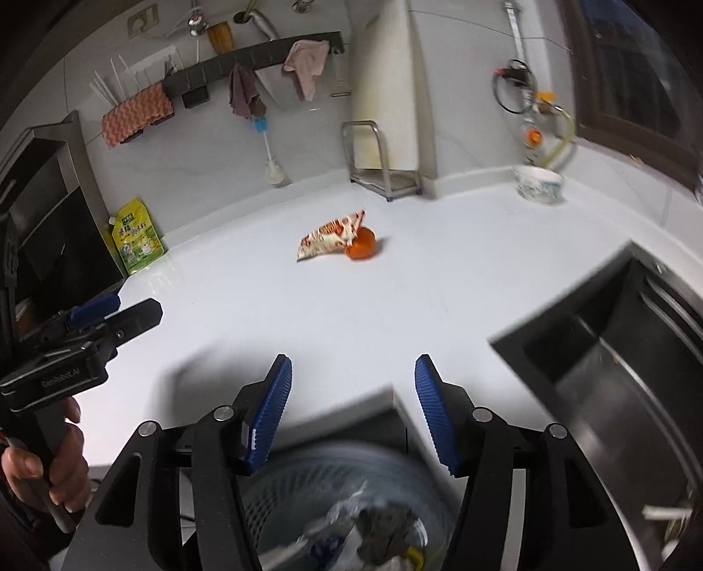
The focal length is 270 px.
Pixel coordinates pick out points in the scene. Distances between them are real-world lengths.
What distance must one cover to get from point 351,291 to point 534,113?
58.8 centimetres

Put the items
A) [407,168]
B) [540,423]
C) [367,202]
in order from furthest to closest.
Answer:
[367,202]
[407,168]
[540,423]

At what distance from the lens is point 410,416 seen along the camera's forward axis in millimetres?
186

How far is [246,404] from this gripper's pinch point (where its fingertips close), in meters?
0.06

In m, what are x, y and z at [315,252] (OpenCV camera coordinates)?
(-0.054, -0.068, 0.387)

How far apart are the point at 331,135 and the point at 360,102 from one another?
0.424 ft

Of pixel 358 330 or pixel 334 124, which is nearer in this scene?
pixel 358 330

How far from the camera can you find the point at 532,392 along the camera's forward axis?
17.3 cm

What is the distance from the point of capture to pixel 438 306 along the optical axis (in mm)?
270

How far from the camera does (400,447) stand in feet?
0.76

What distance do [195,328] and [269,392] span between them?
0.28 m

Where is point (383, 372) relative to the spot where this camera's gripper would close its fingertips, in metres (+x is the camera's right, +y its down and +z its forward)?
(0.025, 0.025, 0.092)

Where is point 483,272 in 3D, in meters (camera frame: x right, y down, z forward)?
(0.157, -0.032, 0.299)

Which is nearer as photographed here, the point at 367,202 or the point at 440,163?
the point at 440,163

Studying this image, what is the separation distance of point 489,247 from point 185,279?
20.05 inches

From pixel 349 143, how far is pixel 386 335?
1.814 ft

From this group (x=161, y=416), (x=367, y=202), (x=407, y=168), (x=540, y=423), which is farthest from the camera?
(x=367, y=202)

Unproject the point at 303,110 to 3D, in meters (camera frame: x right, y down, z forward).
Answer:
(-0.119, -0.456, 0.527)

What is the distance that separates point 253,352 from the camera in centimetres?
26.5

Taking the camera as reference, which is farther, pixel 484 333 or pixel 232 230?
pixel 232 230

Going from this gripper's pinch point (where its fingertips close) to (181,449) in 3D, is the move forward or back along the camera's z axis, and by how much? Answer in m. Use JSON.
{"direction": "back", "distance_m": 0.068}

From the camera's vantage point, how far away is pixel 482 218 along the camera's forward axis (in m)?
0.41

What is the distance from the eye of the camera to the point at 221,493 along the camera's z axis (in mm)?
45

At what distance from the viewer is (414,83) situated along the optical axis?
0.33 metres

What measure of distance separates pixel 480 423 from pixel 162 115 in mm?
671

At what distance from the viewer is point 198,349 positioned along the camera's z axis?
0.917ft

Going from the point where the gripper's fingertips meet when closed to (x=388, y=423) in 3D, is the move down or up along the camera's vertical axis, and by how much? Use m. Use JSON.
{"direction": "down", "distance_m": 0.080}
